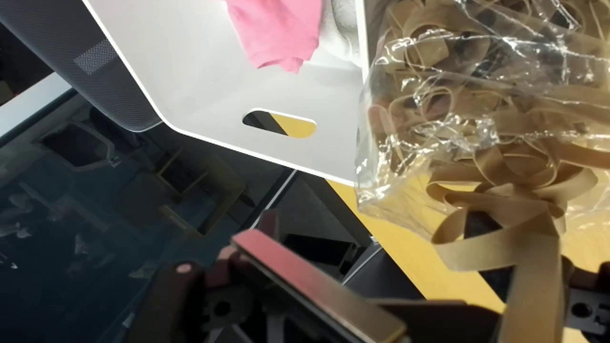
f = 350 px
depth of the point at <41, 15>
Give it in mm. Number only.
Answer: 505
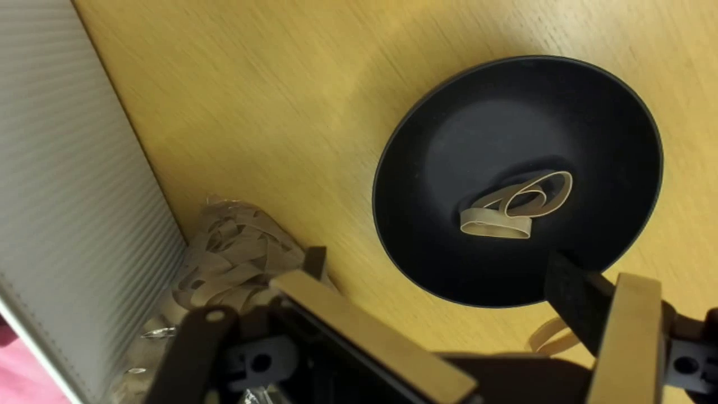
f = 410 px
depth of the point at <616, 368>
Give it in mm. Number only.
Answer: 80
